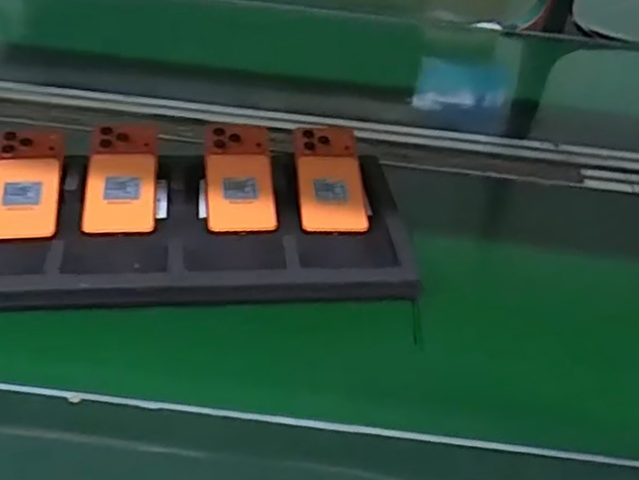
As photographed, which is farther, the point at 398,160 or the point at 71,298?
the point at 398,160

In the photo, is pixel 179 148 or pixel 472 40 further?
pixel 472 40

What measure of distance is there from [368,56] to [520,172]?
1833 millimetres

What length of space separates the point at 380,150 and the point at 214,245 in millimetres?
390

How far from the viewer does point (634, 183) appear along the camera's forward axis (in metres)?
0.898

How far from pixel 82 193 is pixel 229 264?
0.199m

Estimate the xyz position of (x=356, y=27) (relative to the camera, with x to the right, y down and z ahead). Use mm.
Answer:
(145, -831, 2614)

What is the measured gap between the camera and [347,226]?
749 millimetres

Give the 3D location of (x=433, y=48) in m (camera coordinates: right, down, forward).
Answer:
(0.396, -0.669, 2.340)

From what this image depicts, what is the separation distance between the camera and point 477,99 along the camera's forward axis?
242.0 centimetres

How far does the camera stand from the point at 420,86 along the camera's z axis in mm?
2486

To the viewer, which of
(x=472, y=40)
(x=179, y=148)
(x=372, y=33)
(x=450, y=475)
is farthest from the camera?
(x=372, y=33)

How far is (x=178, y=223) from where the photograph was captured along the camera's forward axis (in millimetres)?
727

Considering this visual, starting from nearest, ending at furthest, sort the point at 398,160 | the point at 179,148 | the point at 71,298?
the point at 71,298, the point at 179,148, the point at 398,160

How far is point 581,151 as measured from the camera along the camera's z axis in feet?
3.216

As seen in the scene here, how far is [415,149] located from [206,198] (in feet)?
1.222

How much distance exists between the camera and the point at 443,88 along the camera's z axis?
96.22 inches

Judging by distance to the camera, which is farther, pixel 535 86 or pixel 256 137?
pixel 535 86

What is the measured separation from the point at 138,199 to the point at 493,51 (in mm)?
1822

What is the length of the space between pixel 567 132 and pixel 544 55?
0.163 meters

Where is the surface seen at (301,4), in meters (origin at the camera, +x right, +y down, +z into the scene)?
(-0.072, -0.961, 2.728)

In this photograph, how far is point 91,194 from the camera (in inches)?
28.70

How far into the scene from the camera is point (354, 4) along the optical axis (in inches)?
100.24
